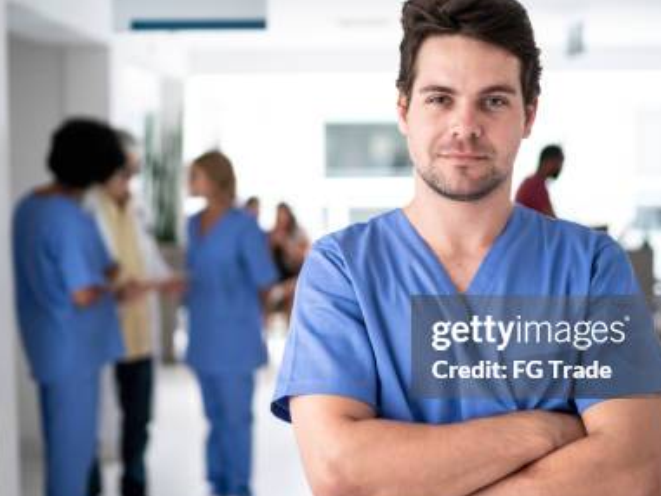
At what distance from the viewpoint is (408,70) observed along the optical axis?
3.66ft

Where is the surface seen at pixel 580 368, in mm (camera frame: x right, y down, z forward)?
(302, 146, 1130)

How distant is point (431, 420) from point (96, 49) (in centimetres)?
356

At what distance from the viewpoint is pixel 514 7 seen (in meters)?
1.09

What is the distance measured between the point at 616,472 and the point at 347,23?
2431 millimetres

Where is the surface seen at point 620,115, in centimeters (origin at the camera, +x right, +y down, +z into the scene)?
(73, -33, 234)

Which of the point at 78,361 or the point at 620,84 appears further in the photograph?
the point at 78,361

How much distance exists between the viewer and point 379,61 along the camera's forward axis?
1.62 meters

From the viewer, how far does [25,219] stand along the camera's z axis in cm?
291

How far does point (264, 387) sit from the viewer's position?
5736 mm

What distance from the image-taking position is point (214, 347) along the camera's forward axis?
11.2ft

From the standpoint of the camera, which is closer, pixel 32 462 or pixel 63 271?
pixel 63 271

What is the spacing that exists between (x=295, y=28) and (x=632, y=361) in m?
3.06

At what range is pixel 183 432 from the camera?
4880 mm

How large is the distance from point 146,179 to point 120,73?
2.30 ft

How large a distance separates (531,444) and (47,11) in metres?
2.81

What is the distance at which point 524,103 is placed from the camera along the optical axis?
111 centimetres

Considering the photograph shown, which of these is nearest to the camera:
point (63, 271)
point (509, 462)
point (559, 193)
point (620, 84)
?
point (509, 462)

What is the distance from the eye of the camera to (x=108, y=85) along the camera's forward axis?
14.1ft

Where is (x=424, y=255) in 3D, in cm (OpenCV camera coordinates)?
(12, 1, 119)

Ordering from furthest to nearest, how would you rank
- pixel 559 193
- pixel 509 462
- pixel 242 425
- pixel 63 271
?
pixel 242 425 → pixel 63 271 → pixel 559 193 → pixel 509 462

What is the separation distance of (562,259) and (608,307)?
82 millimetres

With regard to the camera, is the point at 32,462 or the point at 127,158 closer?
the point at 127,158
